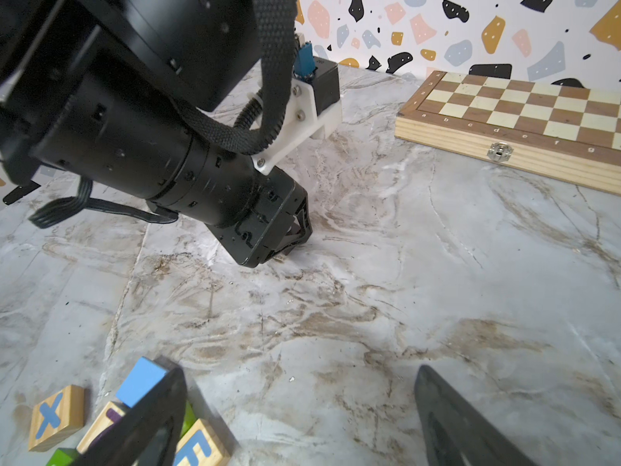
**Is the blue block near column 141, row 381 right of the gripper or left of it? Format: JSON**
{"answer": "left"}

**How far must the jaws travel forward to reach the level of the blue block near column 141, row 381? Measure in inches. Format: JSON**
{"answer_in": 2.6}

